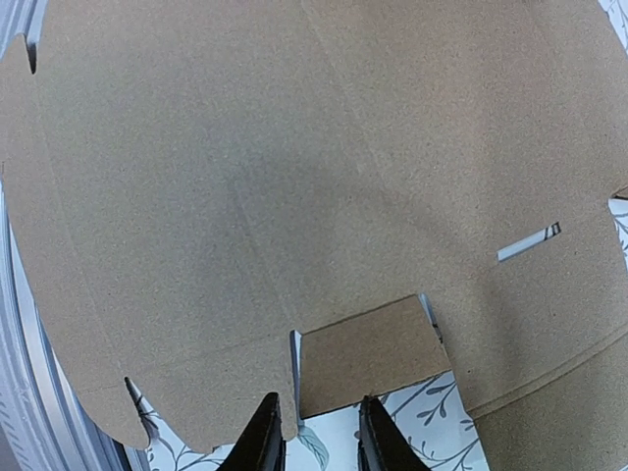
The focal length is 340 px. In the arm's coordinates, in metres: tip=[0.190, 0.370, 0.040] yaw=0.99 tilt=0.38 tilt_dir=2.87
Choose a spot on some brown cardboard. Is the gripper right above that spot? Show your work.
Brown cardboard: at (387, 348)
Where the gripper would land: (319, 406)
Error right in the picture ≈ 0.021 m
Error up in the picture ≈ 0.016 m
Picture right, in the arm's axes = (cos(yaw), sin(yaw)) = (cos(0.99), sin(0.99)) = (0.549, 0.836)
Picture up, in the arm's axes = (-sin(yaw), cos(yaw)) = (-0.836, 0.549)
Move = error right × picture right + error up × picture up = 0.021 × (0.549, 0.836) + 0.016 × (-0.836, 0.549) = (-0.002, 0.026) m
Goal = tip + move = (0.190, 0.370) + (-0.002, 0.026) = (0.188, 0.396) m
Length of the move = √((-0.002)² + 0.026²) = 0.026 m
Lined up (within 0.02 m)? 0.026 ≥ 0.02, so no
